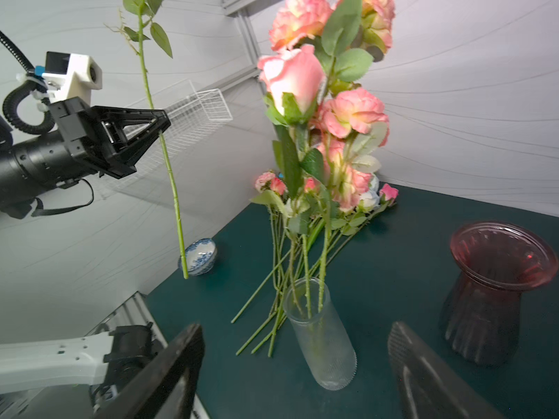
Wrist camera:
measured depth of the spot at x=36, y=326: 0.65m
lens-to-spot at x=241, y=398 distance: 0.45m
shallower of the blue-and-white bowl at pixel x=199, y=256 and the spot at x=79, y=76: the spot at x=79, y=76
closer: the spot at x=513, y=157 or the dark red vase at pixel x=493, y=290: the dark red vase at pixel x=493, y=290
the spot at x=455, y=299 depth estimate: 0.36m
distance camera to the spot at x=427, y=265: 0.52m
